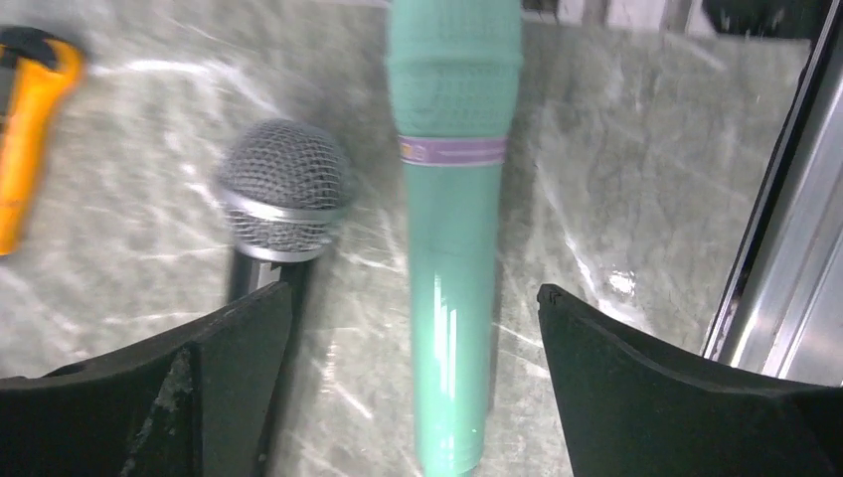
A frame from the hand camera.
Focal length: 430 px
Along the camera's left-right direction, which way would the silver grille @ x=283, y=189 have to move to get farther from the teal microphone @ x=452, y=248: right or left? left
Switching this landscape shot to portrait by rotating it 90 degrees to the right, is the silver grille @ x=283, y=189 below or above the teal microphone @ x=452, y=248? above
